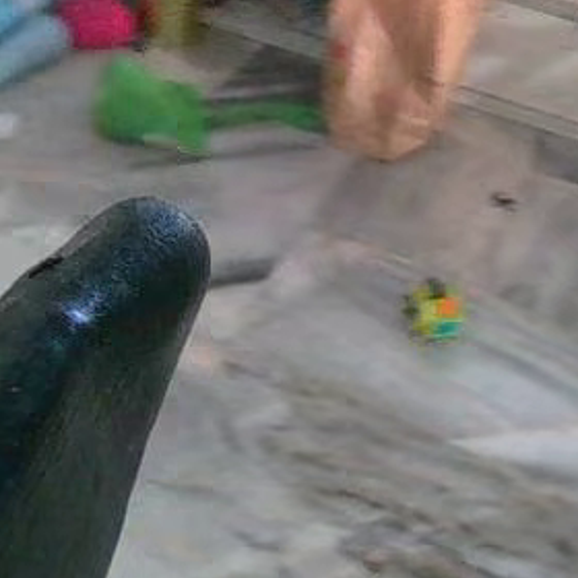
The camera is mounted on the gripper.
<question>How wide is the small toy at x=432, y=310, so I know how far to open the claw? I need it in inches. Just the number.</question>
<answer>3.2</answer>
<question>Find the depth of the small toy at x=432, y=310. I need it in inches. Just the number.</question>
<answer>46.8</answer>
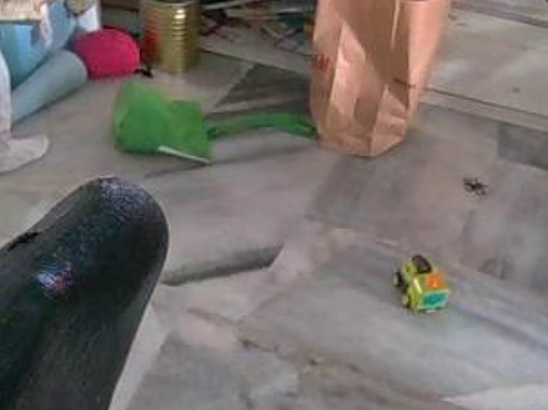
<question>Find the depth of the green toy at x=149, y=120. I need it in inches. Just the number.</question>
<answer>56.6</answer>
